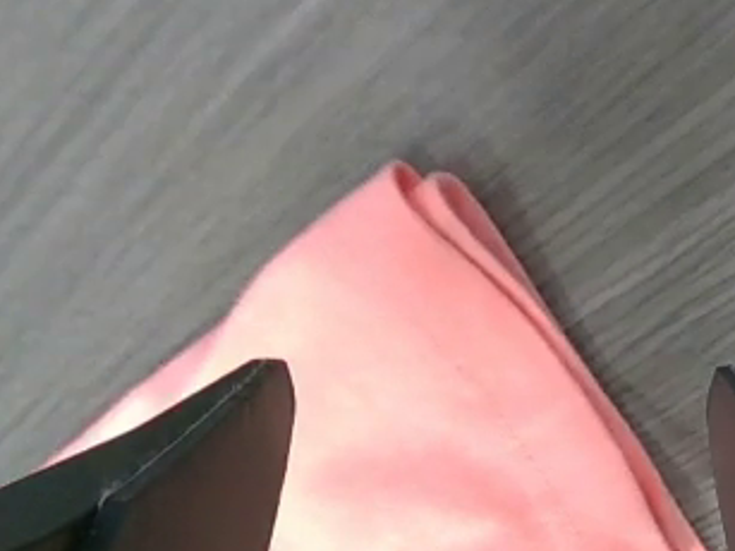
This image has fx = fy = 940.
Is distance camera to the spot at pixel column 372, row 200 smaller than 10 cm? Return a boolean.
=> false
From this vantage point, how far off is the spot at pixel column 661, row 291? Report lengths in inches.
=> roughly 7.4 in
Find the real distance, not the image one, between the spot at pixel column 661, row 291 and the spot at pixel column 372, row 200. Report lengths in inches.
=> roughly 2.5 in
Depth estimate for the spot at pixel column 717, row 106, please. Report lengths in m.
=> roughly 0.175 m
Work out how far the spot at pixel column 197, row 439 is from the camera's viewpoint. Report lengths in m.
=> roughly 0.112 m
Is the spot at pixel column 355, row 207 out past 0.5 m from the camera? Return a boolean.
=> false
